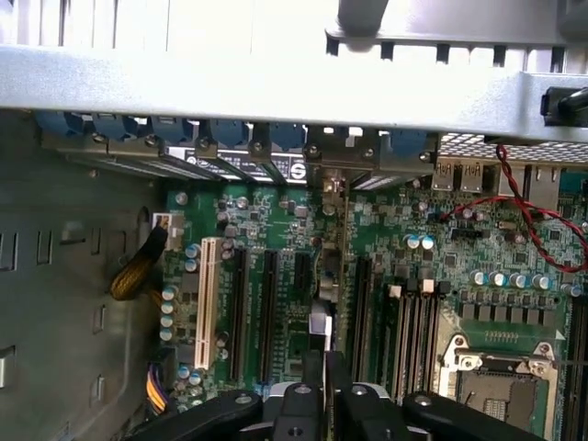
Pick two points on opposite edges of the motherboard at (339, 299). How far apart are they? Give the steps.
True size ≈ 27.4 cm
Opposite edges: (164, 285), (571, 318)
Size in the image = √((571 − 164)² + (318 − 285)²) = 408 px
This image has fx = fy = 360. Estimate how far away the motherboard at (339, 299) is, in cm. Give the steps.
Depth = focal length × true size / size in the image = 360 × 27.4 / 408 = 24.2 cm
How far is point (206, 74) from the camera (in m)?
0.091
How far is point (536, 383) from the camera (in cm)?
23.8
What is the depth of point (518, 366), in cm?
23.8
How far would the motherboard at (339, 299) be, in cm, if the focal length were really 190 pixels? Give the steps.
Depth = focal length × true size / size in the image = 190 × 27.4 / 408 = 12.8 cm
